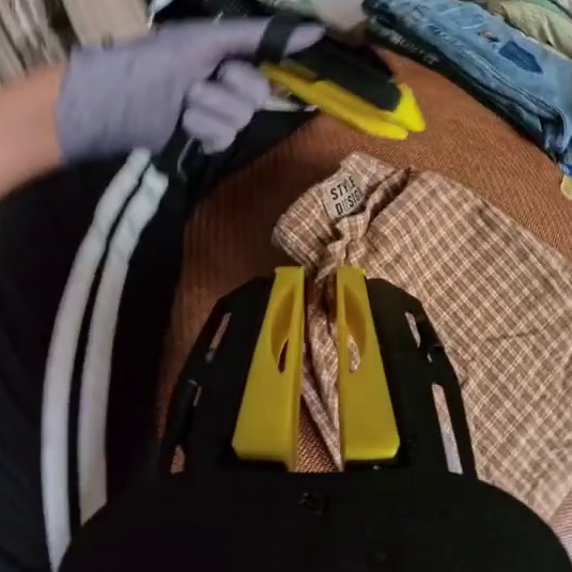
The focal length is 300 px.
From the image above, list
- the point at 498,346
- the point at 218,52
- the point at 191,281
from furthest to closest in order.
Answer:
the point at 191,281
the point at 498,346
the point at 218,52

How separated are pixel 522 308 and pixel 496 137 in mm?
235

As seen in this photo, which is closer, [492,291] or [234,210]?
[492,291]

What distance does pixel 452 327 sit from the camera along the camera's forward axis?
0.216 metres

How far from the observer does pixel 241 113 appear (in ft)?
0.577

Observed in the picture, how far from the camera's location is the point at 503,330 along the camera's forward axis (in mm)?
208

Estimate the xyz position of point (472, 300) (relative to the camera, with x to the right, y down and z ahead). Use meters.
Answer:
(0.155, 0.014, 0.220)

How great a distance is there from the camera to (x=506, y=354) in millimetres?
202

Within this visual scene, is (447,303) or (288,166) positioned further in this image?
(288,166)

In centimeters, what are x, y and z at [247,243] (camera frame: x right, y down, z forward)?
(-3.8, -4.1, 29.2)

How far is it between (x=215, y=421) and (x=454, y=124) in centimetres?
40.1

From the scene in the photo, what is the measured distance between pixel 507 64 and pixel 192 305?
50.2cm

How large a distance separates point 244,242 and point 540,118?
40.2cm

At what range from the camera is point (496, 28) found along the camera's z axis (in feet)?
1.048

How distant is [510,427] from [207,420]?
0.796ft

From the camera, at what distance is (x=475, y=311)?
0.217 metres

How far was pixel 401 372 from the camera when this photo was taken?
74mm

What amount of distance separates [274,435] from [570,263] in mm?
322

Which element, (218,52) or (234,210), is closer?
(218,52)

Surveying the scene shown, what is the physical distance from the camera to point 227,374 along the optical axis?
0.258 ft

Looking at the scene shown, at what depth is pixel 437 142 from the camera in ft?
0.972

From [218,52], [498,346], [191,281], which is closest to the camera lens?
[218,52]

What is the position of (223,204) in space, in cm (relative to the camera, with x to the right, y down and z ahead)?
(-6.8, -8.5, 31.2)
